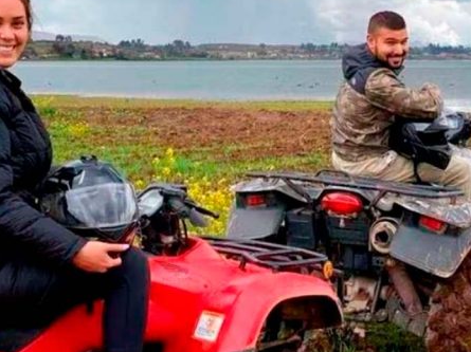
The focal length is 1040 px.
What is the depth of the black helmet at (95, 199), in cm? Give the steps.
Opposite edges: (38, 200), (137, 200)
True span ≈ 33.7 cm
Span in the image = 137 - 38 = 99 px
Distance from the camera = focal length * true span / span in the image = 1040 * 33.7 / 99 = 354.0 cm
